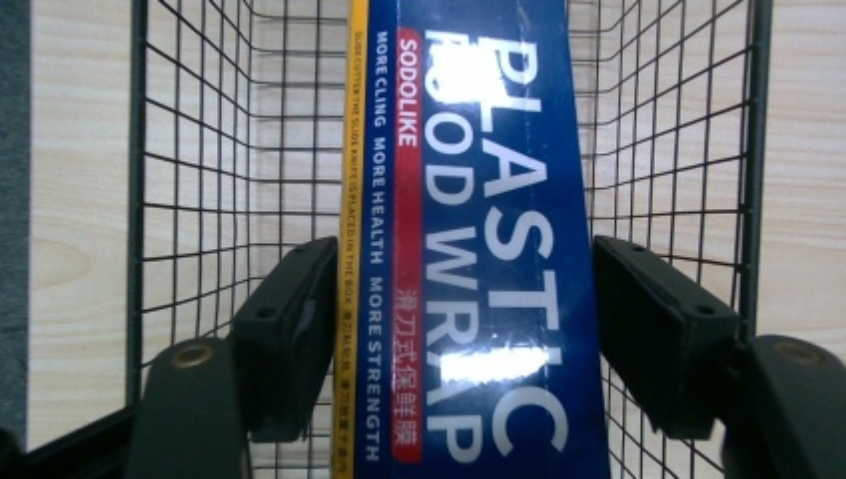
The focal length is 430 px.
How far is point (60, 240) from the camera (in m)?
0.172
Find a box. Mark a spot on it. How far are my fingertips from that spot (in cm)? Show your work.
Where the fingertips would meet: at (460, 268), depth ≈ 11.4 cm
Box: at (467, 394), depth ≈ 6.9 cm
Ahead = object depth − fingertip depth = 6.9 − 11.4 = -4.5 cm
Right of the fingertips ≈ -0.2 cm
Down from the fingertips ≈ 1.7 cm
Total distance = √(ahead² + right² + down²) = √((-4.5)² + (-0.2)² + 1.7²) = 4.8 cm
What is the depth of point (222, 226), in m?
0.173
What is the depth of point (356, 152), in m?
0.078
